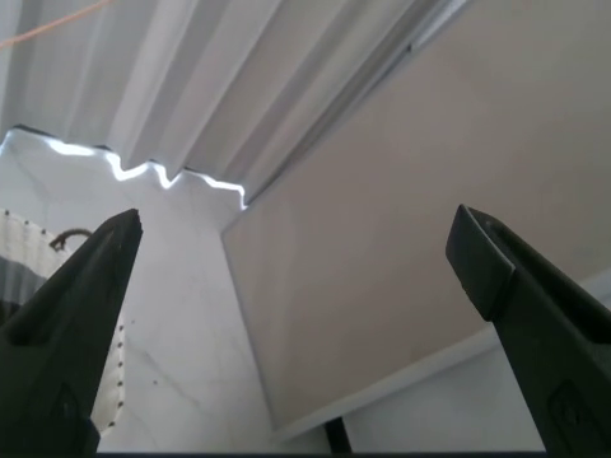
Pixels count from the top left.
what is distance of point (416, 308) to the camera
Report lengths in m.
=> 1.08 metres from the camera.
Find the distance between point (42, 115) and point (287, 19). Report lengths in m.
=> About 0.88 metres.
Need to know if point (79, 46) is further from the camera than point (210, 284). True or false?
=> false
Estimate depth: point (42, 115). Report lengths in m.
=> About 1.30 metres.
